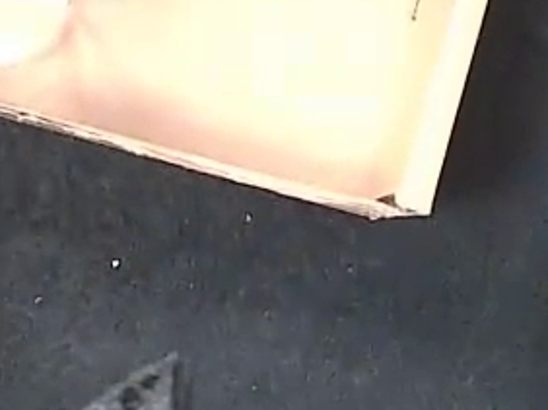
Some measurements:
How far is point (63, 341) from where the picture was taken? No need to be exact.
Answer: 0.23 metres
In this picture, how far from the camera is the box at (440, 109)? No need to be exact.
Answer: 0.18 metres
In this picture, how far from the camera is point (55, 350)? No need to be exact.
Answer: 0.23 metres
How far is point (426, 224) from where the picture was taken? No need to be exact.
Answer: 0.23 metres
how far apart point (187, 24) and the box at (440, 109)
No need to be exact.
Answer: 0.08 metres
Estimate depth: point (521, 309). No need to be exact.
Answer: 0.23 metres
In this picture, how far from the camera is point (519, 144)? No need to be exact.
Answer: 0.23 metres
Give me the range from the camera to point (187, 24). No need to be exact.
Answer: 0.23 metres
